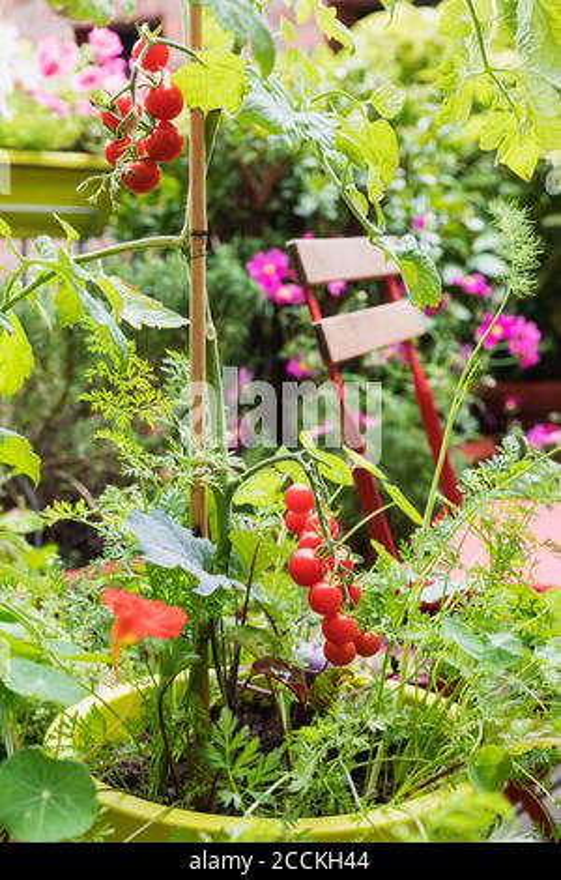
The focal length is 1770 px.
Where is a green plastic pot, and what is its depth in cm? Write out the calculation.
Position in the image: (206, 824)
Edge pixels: (45, 746), (397, 839)
Span in the image = sqrt((397 - 45)^2 + (839 - 746)^2) = 364 px
True span ≈ 31.5 cm
Distance from the camera = focal length * true span / span in the image = 1770 * 31.5 / 364 = 153.2 cm
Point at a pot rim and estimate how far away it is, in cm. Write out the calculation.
Position in the image: (236, 824)
Edge pixels: (45, 746), (464, 791)
Span in the image = sqrt((464 - 45)^2 + (791 - 746)^2) = 421 px
True span ≈ 36.3 cm
Distance from the camera = focal length * true span / span in the image = 1770 * 36.3 / 421 = 152.6 cm
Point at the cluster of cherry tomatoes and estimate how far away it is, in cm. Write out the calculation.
Position in the image: (326, 579)
Edge pixels: (292, 485), (354, 658)
Span in the image = sqrt((354 - 292)^2 + (658 - 485)^2) = 184 px
True span ≈ 16.9 cm
Distance from the camera = focal length * true span / span in the image = 1770 * 16.9 / 184 = 162.6 cm
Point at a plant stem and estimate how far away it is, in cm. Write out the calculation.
Position in the image: (457, 410)
Edge pixels: (423, 527), (509, 291)
Span in the image = sqrt((509 - 423)^2 + (527 - 291)^2) = 251 px
True span ≈ 25.3 cm
Distance from the camera = focal length * true span / span in the image = 1770 * 25.3 / 251 = 178.4 cm
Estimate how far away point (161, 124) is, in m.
1.665
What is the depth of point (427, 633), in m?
1.603
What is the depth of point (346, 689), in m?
1.758
